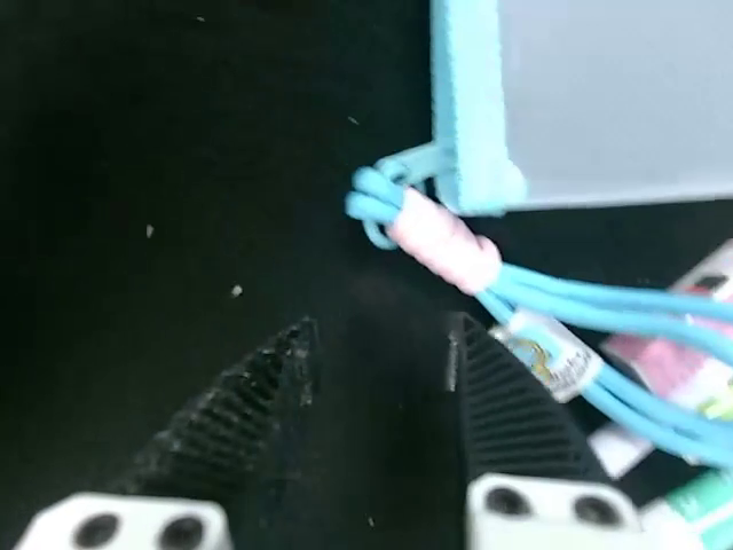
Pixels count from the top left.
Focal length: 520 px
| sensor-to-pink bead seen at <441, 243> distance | 14.2 centimeters. |
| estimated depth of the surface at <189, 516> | 7.4 centimeters. |
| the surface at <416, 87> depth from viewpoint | 14.5 centimeters. |
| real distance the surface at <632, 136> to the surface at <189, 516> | 14.9 centimeters. |
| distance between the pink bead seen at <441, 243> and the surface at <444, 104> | 3.8 centimeters. |
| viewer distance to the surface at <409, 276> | 15.3 centimeters. |
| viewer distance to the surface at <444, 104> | 14.3 centimeters. |
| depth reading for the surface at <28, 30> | 13.4 centimeters. |
